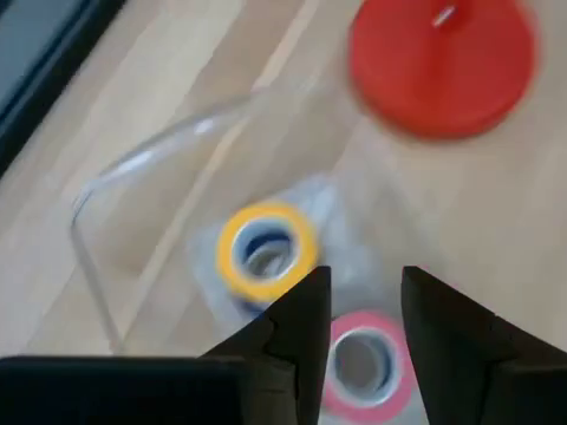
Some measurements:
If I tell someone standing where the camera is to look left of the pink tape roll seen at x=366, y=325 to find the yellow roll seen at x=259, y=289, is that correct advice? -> yes
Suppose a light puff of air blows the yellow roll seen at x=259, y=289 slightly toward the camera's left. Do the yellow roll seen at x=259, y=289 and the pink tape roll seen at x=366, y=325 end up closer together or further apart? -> further apart
